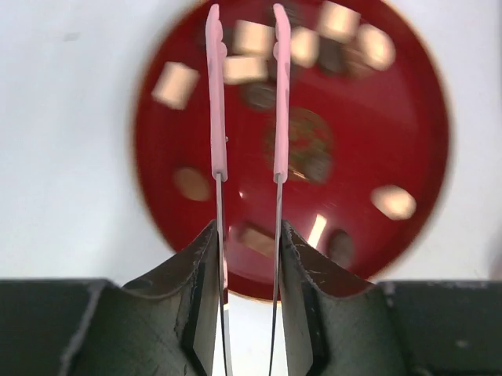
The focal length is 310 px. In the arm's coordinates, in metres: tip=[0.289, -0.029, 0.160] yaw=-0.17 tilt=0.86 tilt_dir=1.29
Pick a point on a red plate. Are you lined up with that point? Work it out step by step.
Red plate: at (380, 123)
Going straight down, the gripper lands at: (231, 205)
Gap right in the image ≈ 0.150 m
Gap up in the image ≈ 0.079 m
Image right, in the arm's axes = (cos(yaw), sin(yaw)) = (cos(-0.17), sin(-0.17)) = (0.986, -0.169)
Image up, in the arm's axes = (-sin(yaw), cos(yaw)) = (0.169, 0.986)
Move = gap right · image right + gap up · image up = 0.150 · (0.986, -0.169) + 0.079 · (0.169, 0.986) = (0.161, 0.053) m
Target = tip + move = (0.289, -0.029) + (0.161, 0.053) = (0.450, 0.024) m
Length of the move = √(0.161² + 0.053²) = 0.169 m
Lined up (within 0.02 m)? 0.169 ≥ 0.02, so no
